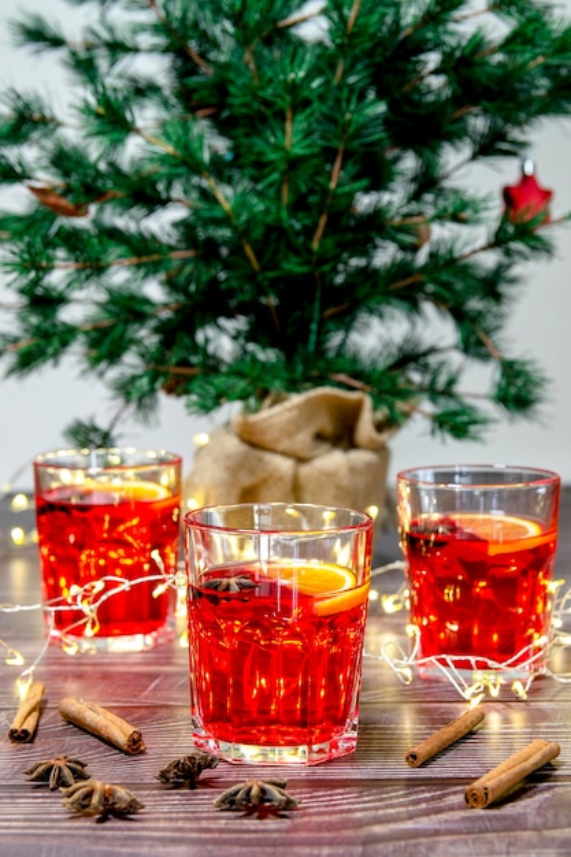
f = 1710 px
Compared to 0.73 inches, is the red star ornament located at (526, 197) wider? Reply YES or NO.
YES.
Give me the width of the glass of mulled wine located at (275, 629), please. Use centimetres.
8.2 centimetres.
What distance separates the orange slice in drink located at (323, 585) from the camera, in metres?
0.808 metres.
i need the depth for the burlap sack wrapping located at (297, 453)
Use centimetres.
116.5 centimetres.
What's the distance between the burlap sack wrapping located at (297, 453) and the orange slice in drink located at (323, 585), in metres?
0.361 metres.
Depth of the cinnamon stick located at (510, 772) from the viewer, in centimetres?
76.0 centimetres.
